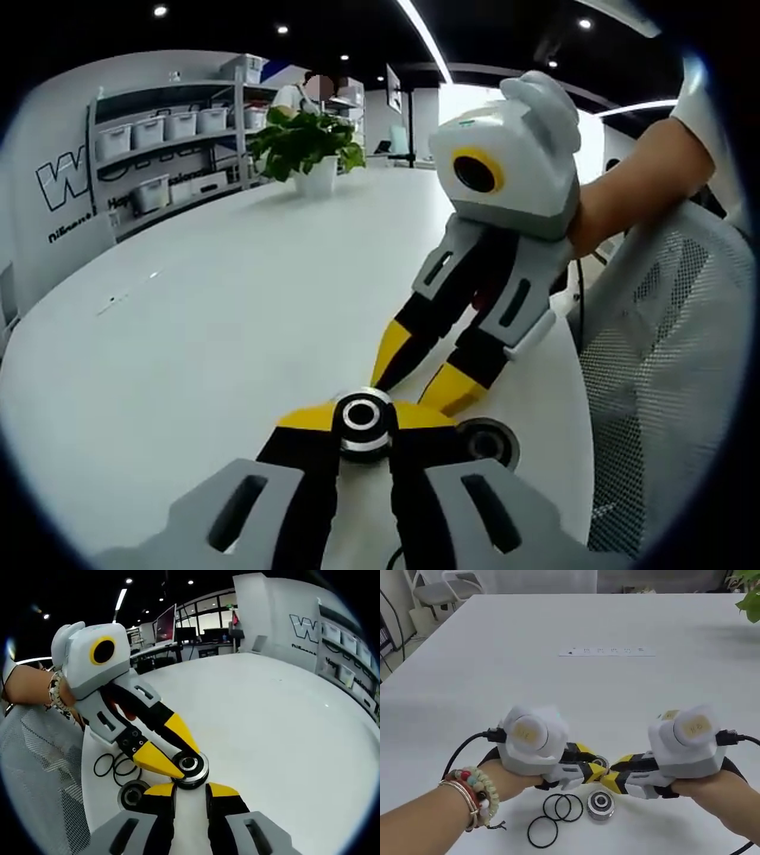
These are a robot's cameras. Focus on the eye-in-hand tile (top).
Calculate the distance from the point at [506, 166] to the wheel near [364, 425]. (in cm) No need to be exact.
14 centimetres
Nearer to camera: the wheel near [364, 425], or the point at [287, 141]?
The wheel near [364, 425]
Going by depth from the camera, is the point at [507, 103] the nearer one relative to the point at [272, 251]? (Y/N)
Y
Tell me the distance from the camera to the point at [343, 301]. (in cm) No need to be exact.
24 centimetres
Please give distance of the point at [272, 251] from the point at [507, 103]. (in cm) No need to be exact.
35 centimetres
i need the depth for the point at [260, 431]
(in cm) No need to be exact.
12 centimetres
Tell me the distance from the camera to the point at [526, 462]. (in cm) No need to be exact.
10 centimetres
